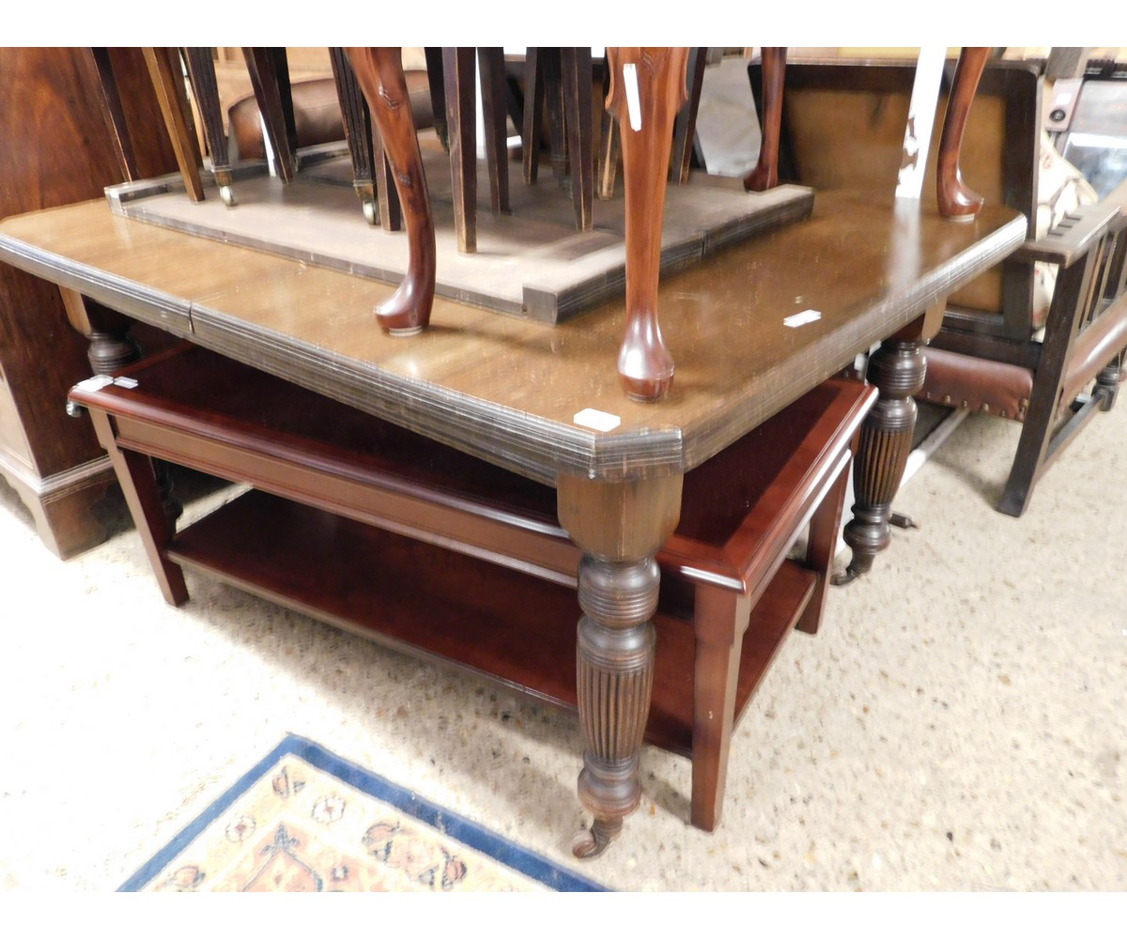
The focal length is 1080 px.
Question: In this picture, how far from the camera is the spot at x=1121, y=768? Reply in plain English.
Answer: About 2.1 meters.

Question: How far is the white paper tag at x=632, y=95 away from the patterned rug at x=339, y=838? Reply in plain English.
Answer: Best guess: 1.4 meters.

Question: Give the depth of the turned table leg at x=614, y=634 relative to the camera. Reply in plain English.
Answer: About 1.6 meters from the camera.

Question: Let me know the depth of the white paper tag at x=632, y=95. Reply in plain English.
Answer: 1.4 meters, roughly.

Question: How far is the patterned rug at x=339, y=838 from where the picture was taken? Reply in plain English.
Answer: Maybe 1.9 meters.

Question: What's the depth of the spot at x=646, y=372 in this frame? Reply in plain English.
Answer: It's roughly 1.5 meters from the lens.

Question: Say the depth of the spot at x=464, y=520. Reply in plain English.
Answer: I'd say 1.8 meters.

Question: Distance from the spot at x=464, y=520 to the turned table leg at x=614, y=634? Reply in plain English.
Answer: It's about 0.3 meters.

